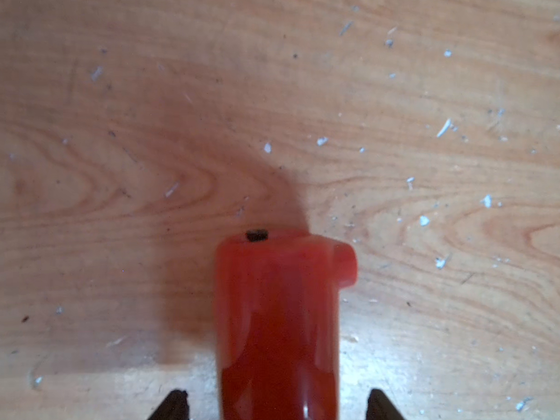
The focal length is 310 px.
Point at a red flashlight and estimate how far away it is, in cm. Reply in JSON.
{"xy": [277, 345], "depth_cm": 7.5}
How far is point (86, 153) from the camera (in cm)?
9.1
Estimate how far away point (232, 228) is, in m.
0.10
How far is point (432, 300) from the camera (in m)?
0.12
